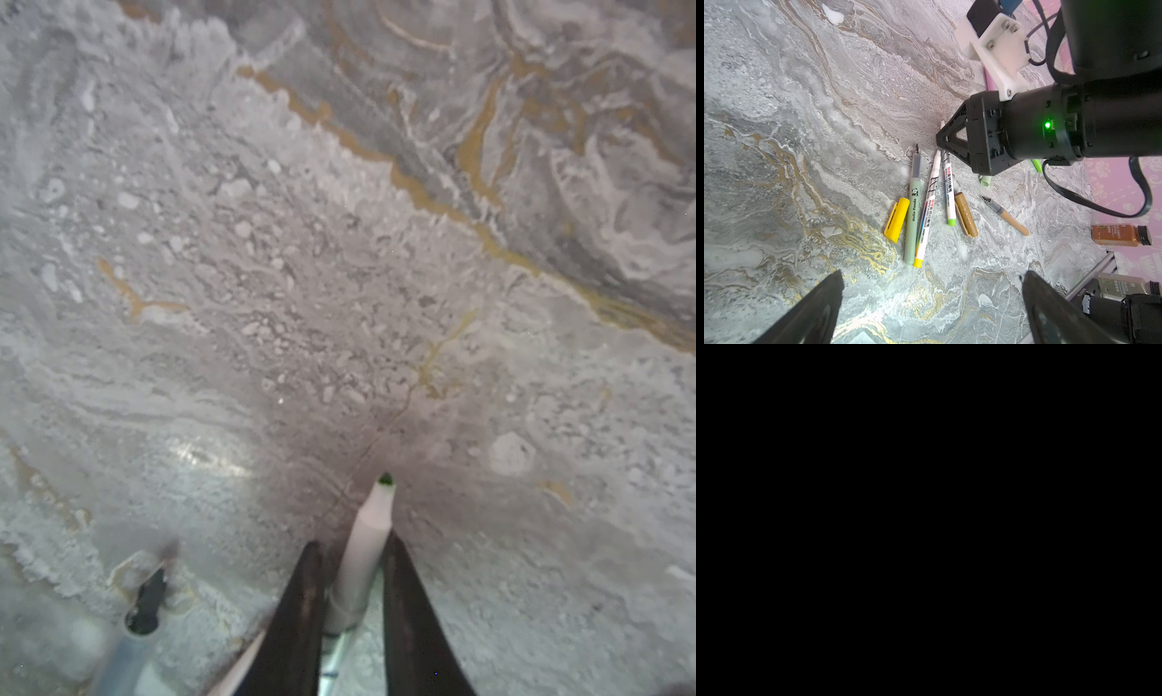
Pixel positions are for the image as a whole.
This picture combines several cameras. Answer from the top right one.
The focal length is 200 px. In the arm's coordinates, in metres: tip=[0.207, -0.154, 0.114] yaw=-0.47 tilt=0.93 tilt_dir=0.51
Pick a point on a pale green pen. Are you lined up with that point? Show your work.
Pale green pen: at (912, 204)
Where the gripper would land, going straight down: (860, 257)
Gap right in the picture ≈ 0.047 m
Gap up in the picture ≈ 0.046 m
Picture right, in the arm's axes = (cos(yaw), sin(yaw)) = (cos(-0.47), sin(-0.47)) = (0.892, -0.453)
Picture up, in the arm's axes = (-sin(yaw), cos(yaw)) = (0.453, 0.892)
Move = gap right * picture right + gap up * picture up = 0.047 * (0.892, -0.453) + 0.046 * (0.453, 0.892) = (0.063, 0.020) m
New position = tip + move = (0.207, -0.154) + (0.063, 0.020) = (0.270, -0.134) m
Distance to move = sqrt(0.063^2 + 0.020^2) = 0.066 m
Lined up (within 0.02 m)? 0.066 >= 0.02, so no
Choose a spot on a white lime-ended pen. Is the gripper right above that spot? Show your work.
White lime-ended pen: at (949, 193)
Where the gripper would land, going straight down: (860, 257)
Gap right in the picture ≈ 0.105 m
Gap up in the picture ≈ 0.063 m
Picture right, in the arm's axes = (cos(yaw), sin(yaw)) = (cos(-0.47), sin(-0.47)) = (0.892, -0.453)
Picture up, in the arm's axes = (-sin(yaw), cos(yaw)) = (0.453, 0.892)
Move = gap right * picture right + gap up * picture up = 0.105 * (0.892, -0.453) + 0.063 * (0.453, 0.892) = (0.122, 0.009) m
New position = tip + move = (0.207, -0.154) + (0.122, 0.009) = (0.329, -0.145) m
Distance to move = sqrt(0.122^2 + 0.009^2) = 0.122 m
Lined up (within 0.02 m)? 0.122 >= 0.02, so no
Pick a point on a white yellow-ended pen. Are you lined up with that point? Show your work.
White yellow-ended pen: at (929, 211)
Where the gripper would land, going straight down: (860, 257)
Gap right in the picture ≈ 0.069 m
Gap up in the picture ≈ 0.041 m
Picture right, in the arm's axes = (cos(yaw), sin(yaw)) = (cos(-0.47), sin(-0.47)) = (0.892, -0.453)
Picture up, in the arm's axes = (-sin(yaw), cos(yaw)) = (0.453, 0.892)
Move = gap right * picture right + gap up * picture up = 0.069 * (0.892, -0.453) + 0.041 * (0.453, 0.892) = (0.080, 0.005) m
New position = tip + move = (0.207, -0.154) + (0.080, 0.005) = (0.287, -0.149) m
Distance to move = sqrt(0.080^2 + 0.005^2) = 0.080 m
Lined up (within 0.02 m)? 0.080 >= 0.02, so no
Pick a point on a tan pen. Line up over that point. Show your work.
Tan pen: at (1007, 216)
Where the gripper would land, going straight down: (860, 257)
Gap right in the picture ≈ 0.217 m
Gap up in the picture ≈ 0.038 m
Picture right, in the arm's axes = (cos(yaw), sin(yaw)) = (cos(-0.47), sin(-0.47)) = (0.892, -0.453)
Picture up, in the arm's axes = (-sin(yaw), cos(yaw)) = (0.453, 0.892)
Move = gap right * picture right + gap up * picture up = 0.217 * (0.892, -0.453) + 0.038 * (0.453, 0.892) = (0.211, -0.064) m
New position = tip + move = (0.207, -0.154) + (0.211, -0.064) = (0.418, -0.218) m
Distance to move = sqrt(0.211^2 + (-0.064)^2) = 0.220 m
Lined up to begin with (within 0.02 m)? 0.220 >= 0.02, so no
